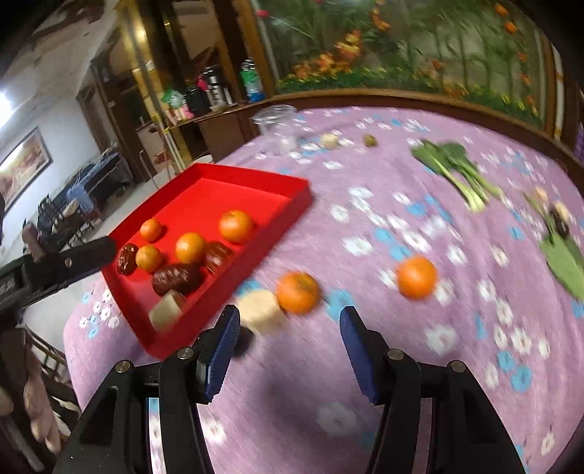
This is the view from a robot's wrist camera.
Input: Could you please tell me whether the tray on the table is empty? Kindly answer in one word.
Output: No
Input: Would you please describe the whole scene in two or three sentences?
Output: A red tray holding round orange items and some dark brown items sits on a table with a purple flower-patterned covering. More round orange items, pale pieces and some green leafy items are spread over the table, and black gripper fingers reach in from the bottom and left. Behind the table are a large panel with greenery and orange flowers, and a few bottles on a ledge.
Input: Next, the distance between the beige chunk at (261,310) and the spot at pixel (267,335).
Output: 1 inch
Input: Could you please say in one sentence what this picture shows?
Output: The picture shows black gripper fingers over a table with a purple floral covering, where a red tray of round orange and dark brown items sits among other scattered items.
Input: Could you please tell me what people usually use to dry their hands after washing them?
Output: A towel
